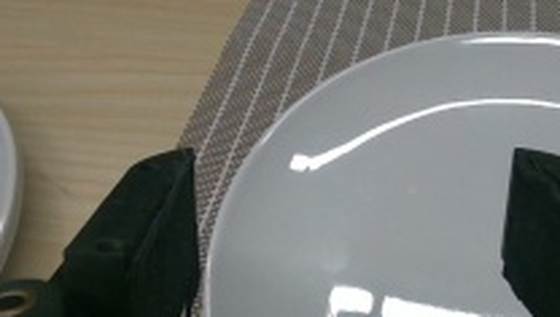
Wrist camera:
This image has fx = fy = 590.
pixel (399, 146) depth from viewpoint (cm): 22.7
3D dist pixel (90, 288) to pixel (405, 272) (cm): 14.1
pixel (90, 288) distance from lens (cm): 6.8
